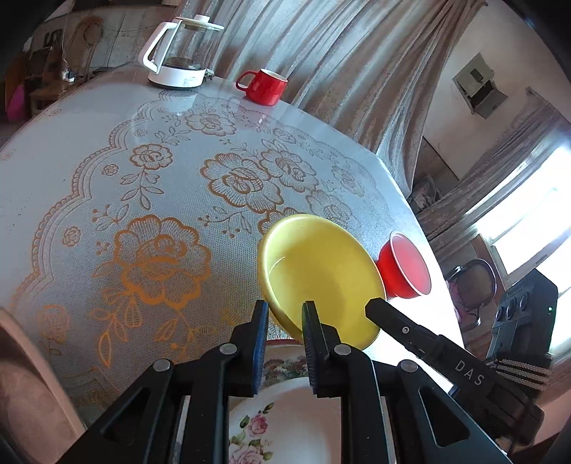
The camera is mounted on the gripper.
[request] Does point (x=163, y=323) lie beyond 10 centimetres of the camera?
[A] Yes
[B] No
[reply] [A] Yes
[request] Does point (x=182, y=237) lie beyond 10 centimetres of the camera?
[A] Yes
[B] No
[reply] [A] Yes
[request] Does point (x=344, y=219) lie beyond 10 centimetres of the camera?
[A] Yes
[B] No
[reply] [A] Yes
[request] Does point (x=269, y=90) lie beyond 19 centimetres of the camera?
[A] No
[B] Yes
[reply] [B] Yes
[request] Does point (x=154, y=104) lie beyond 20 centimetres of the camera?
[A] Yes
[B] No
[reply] [A] Yes
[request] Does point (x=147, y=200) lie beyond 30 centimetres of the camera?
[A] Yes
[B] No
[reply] [B] No
